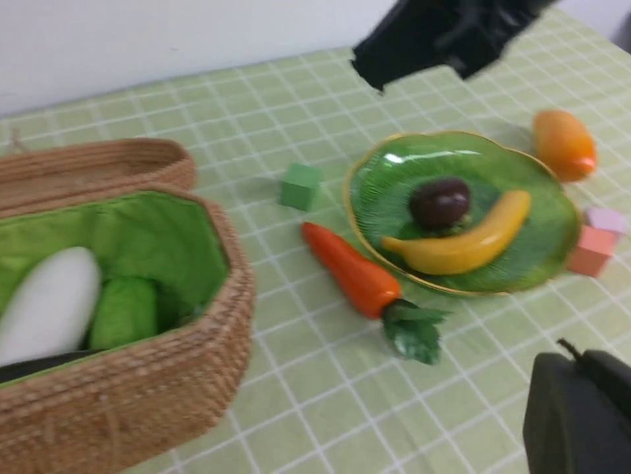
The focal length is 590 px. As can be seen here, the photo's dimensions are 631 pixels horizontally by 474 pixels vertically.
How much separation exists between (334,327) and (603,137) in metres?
0.494

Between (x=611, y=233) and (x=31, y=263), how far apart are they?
539 millimetres

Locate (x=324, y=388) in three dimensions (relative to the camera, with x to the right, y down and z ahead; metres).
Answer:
(0.007, 0.127, 0.496)

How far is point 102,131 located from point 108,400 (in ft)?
1.403

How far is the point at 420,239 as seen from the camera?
22.60 inches

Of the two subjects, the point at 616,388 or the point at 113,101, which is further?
the point at 113,101

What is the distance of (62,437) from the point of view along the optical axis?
373 millimetres

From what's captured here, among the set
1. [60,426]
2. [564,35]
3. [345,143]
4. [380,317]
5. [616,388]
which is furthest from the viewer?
[564,35]

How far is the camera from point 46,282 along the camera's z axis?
44.0cm

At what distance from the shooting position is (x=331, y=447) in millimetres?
459

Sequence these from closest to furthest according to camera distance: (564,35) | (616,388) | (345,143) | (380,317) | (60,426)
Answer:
(616,388) < (60,426) < (380,317) < (345,143) < (564,35)

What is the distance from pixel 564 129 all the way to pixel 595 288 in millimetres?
190

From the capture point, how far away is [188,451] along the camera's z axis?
0.443m

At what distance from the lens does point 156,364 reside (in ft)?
1.214

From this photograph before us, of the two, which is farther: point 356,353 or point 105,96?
point 105,96

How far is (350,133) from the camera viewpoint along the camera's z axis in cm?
75.9

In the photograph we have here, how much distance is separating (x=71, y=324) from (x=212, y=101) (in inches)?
16.67

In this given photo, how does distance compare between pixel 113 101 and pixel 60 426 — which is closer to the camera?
pixel 60 426

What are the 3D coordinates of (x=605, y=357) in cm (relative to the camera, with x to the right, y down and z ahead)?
(5.3, 2.2, 10.7)

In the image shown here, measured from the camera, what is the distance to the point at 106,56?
29.37 inches

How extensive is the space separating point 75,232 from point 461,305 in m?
0.350

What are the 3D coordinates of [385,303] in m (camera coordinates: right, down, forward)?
(0.060, 0.057, 0.508)

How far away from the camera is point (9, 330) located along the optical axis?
0.411 meters
